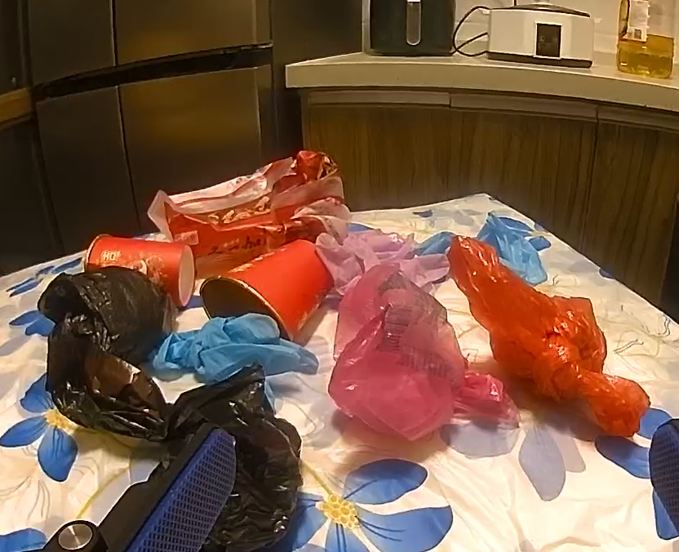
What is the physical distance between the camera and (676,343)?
1.111ft

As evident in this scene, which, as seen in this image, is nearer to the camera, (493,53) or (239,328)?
(239,328)

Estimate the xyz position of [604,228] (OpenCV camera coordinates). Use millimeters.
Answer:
(552, -105, 954)

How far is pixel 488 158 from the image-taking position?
3.191ft

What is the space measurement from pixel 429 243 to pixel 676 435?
35.5cm

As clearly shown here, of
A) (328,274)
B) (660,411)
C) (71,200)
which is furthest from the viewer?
(71,200)

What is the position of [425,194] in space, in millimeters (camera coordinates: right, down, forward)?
(180, -173, 1051)

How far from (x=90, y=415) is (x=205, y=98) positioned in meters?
0.834

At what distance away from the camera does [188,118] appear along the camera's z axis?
98.7 centimetres

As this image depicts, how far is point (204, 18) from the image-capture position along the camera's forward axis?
88.0 cm

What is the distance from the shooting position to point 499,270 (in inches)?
11.03

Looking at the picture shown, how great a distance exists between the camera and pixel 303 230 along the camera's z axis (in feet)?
1.349

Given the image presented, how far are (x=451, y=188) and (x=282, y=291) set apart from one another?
75.6 cm

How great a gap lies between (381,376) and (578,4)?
143.3 cm

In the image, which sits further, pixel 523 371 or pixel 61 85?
pixel 61 85

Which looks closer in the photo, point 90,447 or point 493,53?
point 90,447

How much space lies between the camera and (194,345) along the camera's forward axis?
1.086ft

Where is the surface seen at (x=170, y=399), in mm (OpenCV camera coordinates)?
(-114, 79, 316)

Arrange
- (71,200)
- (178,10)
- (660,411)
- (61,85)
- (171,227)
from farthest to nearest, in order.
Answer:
(71,200), (61,85), (178,10), (171,227), (660,411)

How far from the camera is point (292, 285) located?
0.358 m

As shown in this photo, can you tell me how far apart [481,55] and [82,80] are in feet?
3.418

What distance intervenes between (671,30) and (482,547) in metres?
1.340

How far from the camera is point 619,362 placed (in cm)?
31.7
